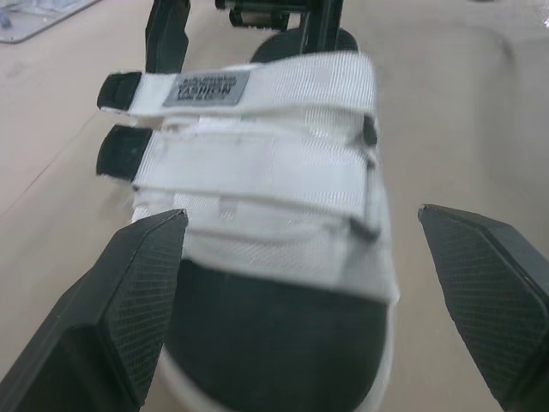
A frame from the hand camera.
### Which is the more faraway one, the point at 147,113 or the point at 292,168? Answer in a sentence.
The point at 147,113 is the more distant one.

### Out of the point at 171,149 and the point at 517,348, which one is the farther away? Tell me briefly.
The point at 171,149, by depth.

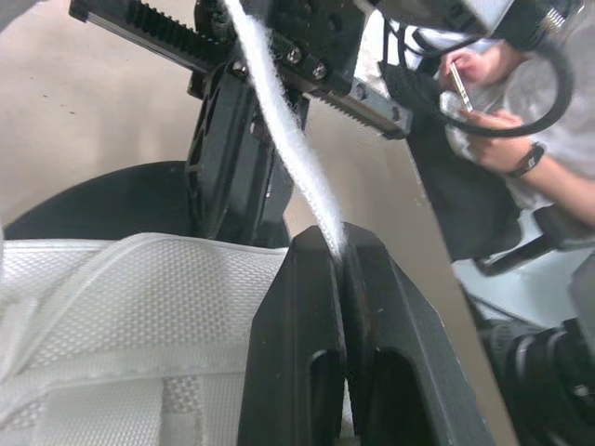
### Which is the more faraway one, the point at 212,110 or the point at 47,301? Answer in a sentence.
The point at 212,110 is the more distant one.

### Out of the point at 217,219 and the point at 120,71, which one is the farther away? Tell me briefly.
The point at 120,71, by depth.

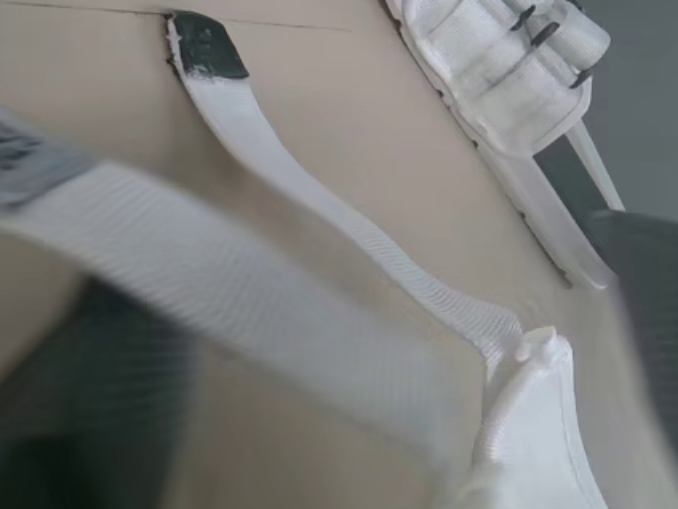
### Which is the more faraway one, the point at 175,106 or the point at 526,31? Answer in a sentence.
The point at 526,31 is the more distant one.

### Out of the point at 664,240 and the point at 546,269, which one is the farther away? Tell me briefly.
The point at 546,269, by depth.

